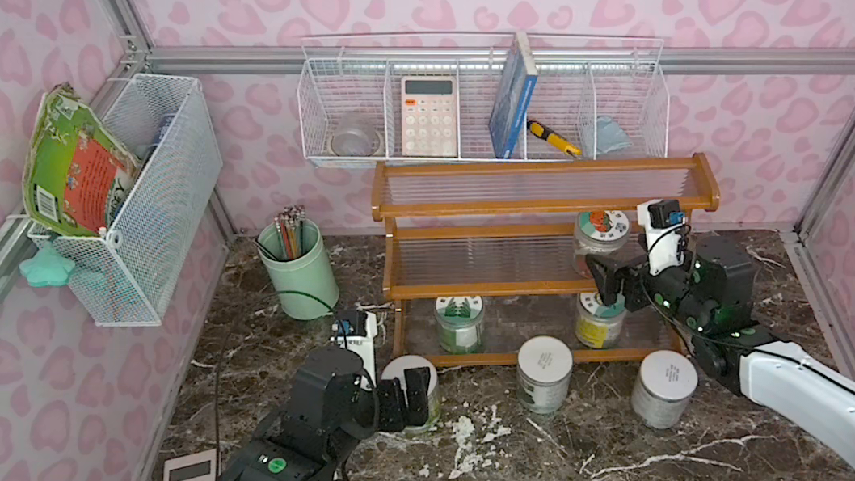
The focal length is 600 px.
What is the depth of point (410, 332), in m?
1.073
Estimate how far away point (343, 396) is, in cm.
58.8
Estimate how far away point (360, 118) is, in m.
1.014
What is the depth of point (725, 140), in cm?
112.0
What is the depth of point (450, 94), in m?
0.955
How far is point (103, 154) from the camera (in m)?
0.795
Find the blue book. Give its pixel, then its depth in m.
(510, 106), 0.905 m
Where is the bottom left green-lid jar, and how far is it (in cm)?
(459, 318), 97.4 cm
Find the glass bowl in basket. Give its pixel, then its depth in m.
(347, 141), 0.980 m
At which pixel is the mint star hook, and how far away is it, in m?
(48, 268), 0.637 m
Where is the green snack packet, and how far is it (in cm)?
(77, 168), 75.2 cm
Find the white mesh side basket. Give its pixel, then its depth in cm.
(124, 274), 74.0 cm
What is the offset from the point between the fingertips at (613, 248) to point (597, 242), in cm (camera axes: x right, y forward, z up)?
-2.1, 1.5, 1.0
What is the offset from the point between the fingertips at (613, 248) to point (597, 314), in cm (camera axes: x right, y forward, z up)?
-0.6, 9.6, -10.2
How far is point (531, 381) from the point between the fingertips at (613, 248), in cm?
23.2
